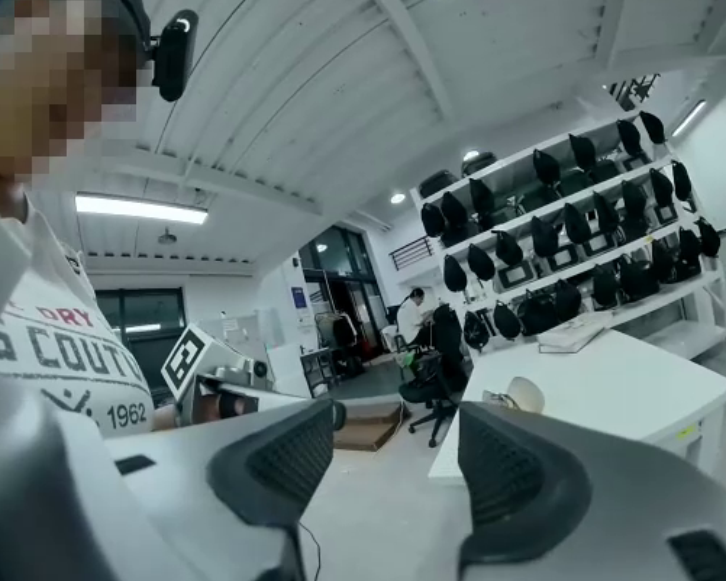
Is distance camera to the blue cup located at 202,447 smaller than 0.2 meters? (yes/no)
No blue cup in this image.
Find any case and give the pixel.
519,396
